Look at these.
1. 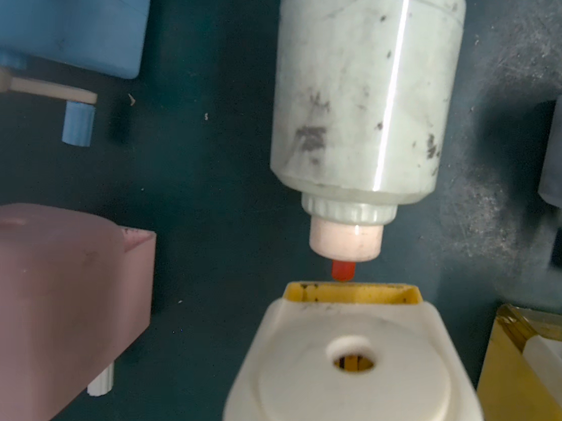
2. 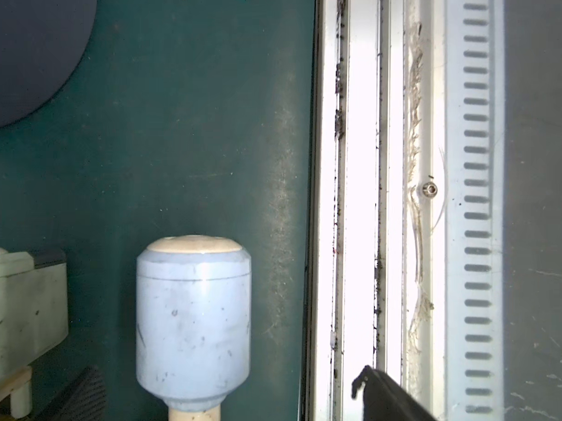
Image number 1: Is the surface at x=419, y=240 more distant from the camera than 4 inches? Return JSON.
{"estimate": true}
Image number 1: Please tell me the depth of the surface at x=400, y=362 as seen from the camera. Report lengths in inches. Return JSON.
{"estimate_in": 2.6}
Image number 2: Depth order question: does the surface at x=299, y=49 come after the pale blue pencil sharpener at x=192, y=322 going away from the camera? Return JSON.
{"estimate": true}
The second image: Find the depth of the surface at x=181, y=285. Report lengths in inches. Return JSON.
{"estimate_in": 4.9}
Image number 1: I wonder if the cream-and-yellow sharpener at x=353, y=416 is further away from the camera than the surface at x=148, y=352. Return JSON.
{"estimate": false}
